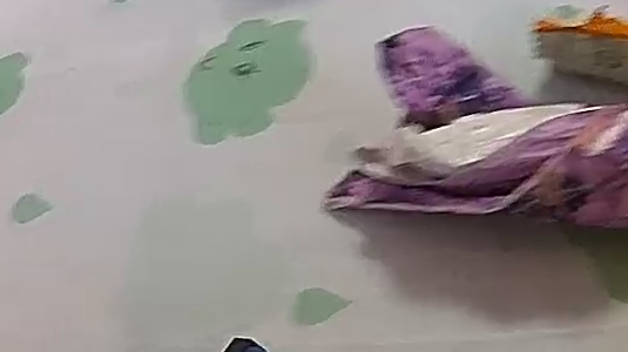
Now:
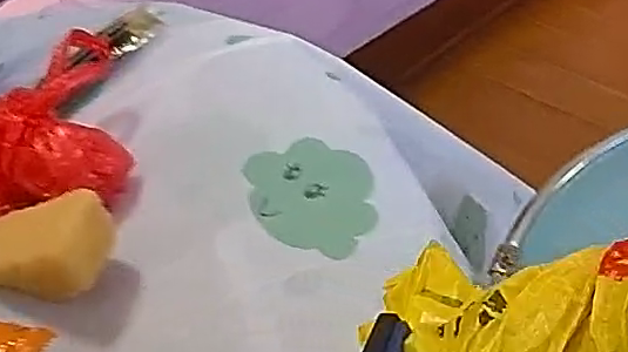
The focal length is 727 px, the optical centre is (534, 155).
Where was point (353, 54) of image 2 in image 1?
out of view
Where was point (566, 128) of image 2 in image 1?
out of view
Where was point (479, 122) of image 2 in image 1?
out of view
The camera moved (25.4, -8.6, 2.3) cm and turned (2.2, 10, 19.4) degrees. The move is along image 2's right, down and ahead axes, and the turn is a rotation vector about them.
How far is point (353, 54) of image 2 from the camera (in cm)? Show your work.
Match in image 1: out of view, so can't triangulate
Depth by eye ≈ 118.9 cm
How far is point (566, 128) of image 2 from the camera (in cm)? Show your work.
Match in image 1: out of view, so can't triangulate
Depth by eye ≈ 121.4 cm
